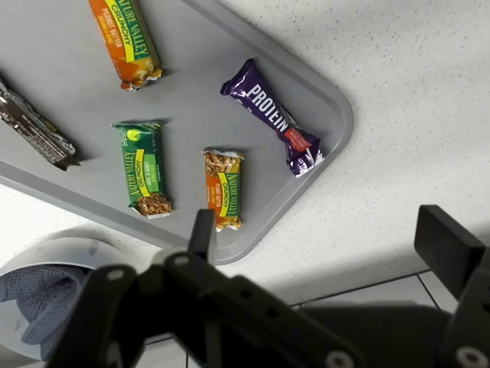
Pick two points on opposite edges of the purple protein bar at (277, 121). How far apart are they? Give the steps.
Physical span ≈ 14.0 cm
Edge pixels: (235, 74), (316, 164)
Span in the image = √((316 - 235)² + (164 - 74)²) = 121 px
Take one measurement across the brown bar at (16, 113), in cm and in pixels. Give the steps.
Physical span ≈ 3.0 cm
Edge pixels: (7, 124), (27, 101)
Span in the image = √((27 - 7)² + (124 - 101)²) = 30 px
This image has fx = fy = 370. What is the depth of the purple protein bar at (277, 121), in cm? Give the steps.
Distance from the camera = focal length × physical span / span in the image = 370 × 14.0 / 121 = 42.8 cm
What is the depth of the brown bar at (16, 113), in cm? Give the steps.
Distance from the camera = focal length × physical span / span in the image = 370 × 3.0 / 30 = 37.0 cm
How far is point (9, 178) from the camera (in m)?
0.43
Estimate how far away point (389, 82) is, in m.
0.43
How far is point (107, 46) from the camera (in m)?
0.35
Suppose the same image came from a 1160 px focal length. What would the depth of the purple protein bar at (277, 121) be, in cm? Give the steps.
Distance from the camera = focal length × physical span / span in the image = 1160 × 14.0 / 121 = 134.2 cm
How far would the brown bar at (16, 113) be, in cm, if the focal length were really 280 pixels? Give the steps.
Distance from the camera = focal length × physical span / span in the image = 280 × 3.0 / 30 = 28.0 cm
